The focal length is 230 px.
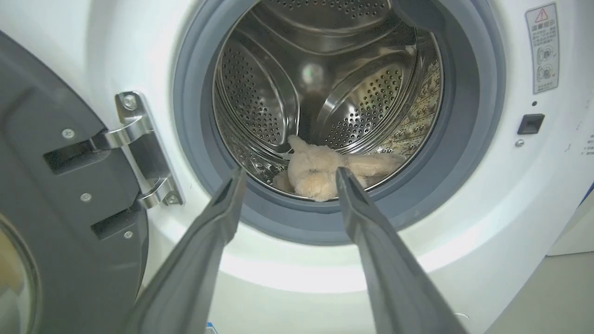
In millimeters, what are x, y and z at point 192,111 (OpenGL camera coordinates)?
(-102, 51, -230)

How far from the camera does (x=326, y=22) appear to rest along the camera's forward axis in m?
0.520

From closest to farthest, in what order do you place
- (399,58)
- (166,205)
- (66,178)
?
(66,178) < (166,205) < (399,58)

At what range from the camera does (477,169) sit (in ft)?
0.847

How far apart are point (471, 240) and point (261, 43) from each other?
1.852ft

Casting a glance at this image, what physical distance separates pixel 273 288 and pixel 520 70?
0.400 metres

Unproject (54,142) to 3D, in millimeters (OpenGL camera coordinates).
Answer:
(-186, 15, -170)

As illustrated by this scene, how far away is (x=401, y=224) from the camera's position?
11.59 inches

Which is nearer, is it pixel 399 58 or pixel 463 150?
pixel 463 150

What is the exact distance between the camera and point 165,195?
282 mm

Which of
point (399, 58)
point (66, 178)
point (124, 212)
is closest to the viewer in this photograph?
point (66, 178)

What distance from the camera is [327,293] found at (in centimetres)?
34.8

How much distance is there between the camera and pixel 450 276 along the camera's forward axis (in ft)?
1.060

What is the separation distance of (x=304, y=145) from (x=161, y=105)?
0.964 feet

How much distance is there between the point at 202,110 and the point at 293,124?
42.2 cm

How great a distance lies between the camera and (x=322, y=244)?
0.324 meters

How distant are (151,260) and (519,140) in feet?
1.589

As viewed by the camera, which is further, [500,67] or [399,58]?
[399,58]

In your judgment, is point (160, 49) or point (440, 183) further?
point (440, 183)

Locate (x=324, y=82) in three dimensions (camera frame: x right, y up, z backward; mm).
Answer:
(82, 206, -588)

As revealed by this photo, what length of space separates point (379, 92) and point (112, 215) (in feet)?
1.968

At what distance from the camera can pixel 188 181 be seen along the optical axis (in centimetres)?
27.7

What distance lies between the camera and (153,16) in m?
0.191
